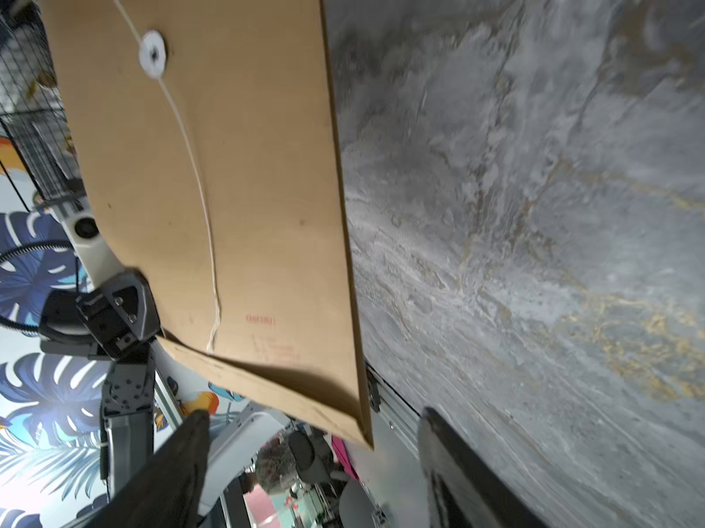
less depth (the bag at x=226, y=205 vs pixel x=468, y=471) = pixel x=468, y=471
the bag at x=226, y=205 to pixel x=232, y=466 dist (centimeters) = 46.0
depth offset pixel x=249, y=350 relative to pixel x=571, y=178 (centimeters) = 4.1
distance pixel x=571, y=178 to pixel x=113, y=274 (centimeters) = 37.1
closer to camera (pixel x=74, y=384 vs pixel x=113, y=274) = pixel x=113, y=274
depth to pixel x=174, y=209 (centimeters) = 18.9
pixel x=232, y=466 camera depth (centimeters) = 45.5
